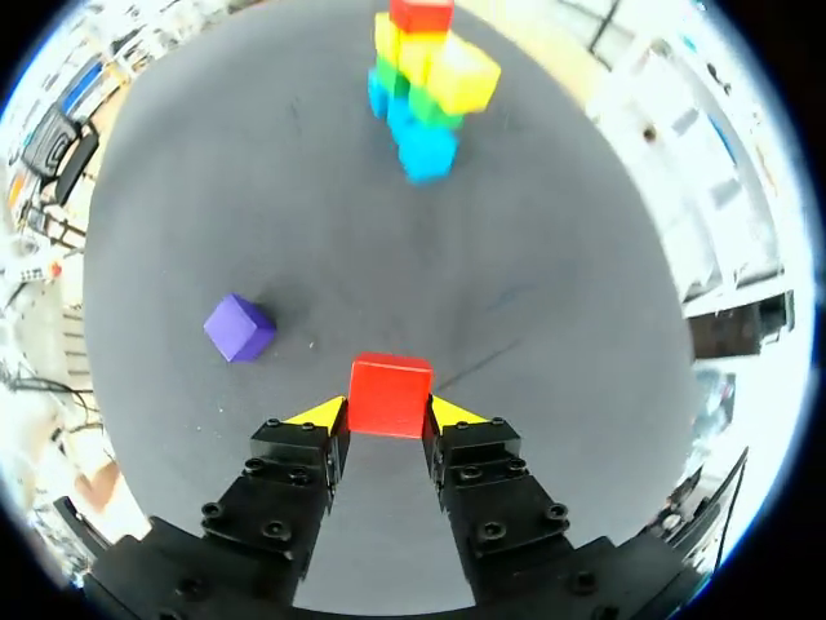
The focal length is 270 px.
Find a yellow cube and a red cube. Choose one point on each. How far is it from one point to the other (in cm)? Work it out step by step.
Yellow cube: at (462, 78), depth ≈ 10.8 cm
Red cube: at (389, 384), depth ≈ 9.7 cm
Gap across the image ≈ 15.7 cm
Depth gap = 10.8 − 9.7 = 1.1 cm
Distance = √(gap across the image² + depth gap²) = √(15.7² + 1.1²) = 15.7 cm
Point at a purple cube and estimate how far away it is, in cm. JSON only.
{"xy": [239, 330], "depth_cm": 13.9}
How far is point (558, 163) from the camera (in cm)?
20.2
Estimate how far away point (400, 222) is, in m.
0.18
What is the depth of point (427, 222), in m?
0.18
